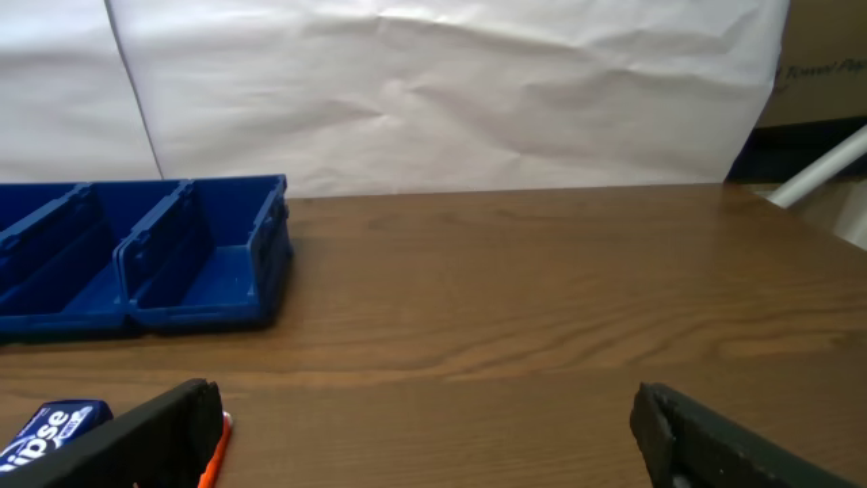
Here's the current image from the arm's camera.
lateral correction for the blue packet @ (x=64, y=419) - left
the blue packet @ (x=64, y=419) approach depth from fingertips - 10 cm
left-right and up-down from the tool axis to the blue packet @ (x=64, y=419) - left by 22 cm, down by 14 cm
